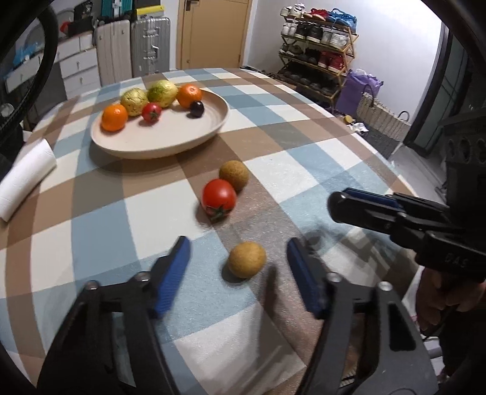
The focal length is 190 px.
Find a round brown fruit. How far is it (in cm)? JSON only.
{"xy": [247, 260], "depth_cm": 13.1}
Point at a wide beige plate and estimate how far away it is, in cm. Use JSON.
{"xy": [170, 146], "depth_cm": 19.9}
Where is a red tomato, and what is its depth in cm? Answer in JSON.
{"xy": [219, 197], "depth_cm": 16.7}
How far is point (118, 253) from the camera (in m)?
0.141
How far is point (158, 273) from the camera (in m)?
0.077
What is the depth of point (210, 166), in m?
0.232
